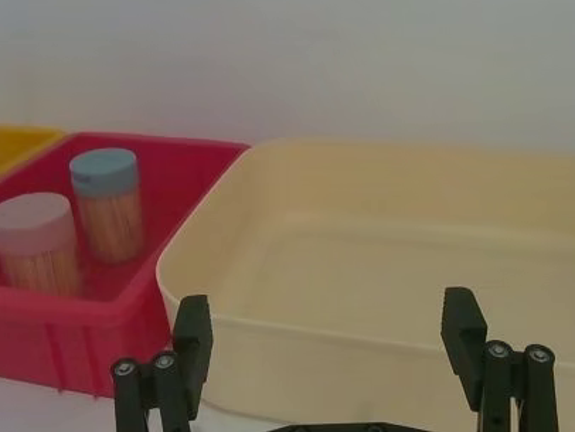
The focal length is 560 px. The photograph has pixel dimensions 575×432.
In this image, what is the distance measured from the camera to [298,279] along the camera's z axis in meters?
0.397

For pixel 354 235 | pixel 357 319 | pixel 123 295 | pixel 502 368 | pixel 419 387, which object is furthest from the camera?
pixel 354 235

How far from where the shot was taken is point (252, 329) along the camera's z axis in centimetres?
24.9

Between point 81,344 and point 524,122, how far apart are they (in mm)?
351

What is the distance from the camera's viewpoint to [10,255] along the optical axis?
325mm

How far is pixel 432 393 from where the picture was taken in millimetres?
236

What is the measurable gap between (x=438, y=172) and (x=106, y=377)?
27.1 cm

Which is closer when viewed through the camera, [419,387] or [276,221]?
[419,387]

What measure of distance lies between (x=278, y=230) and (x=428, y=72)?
0.172m

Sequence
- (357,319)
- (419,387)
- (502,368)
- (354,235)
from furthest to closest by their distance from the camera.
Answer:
(354,235) → (357,319) → (419,387) → (502,368)

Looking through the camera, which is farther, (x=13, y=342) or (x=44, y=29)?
(x=44, y=29)

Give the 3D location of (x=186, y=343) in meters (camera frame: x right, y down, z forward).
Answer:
(-0.028, 0.035, 0.155)

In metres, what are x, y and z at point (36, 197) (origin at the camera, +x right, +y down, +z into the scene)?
(-0.156, -0.012, 0.348)

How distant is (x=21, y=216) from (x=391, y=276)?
0.242 metres

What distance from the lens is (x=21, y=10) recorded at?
1.648 feet

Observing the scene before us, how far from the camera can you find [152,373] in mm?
146

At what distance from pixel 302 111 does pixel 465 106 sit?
0.135 meters

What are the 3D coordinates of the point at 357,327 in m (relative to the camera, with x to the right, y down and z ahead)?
(0.044, 0.071, 0.358)

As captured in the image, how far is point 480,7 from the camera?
15.69 inches

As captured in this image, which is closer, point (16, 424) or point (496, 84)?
point (16, 424)

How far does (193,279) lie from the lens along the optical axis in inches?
13.01

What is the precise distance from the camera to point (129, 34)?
1.594 feet

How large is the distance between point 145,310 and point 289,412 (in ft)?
0.290
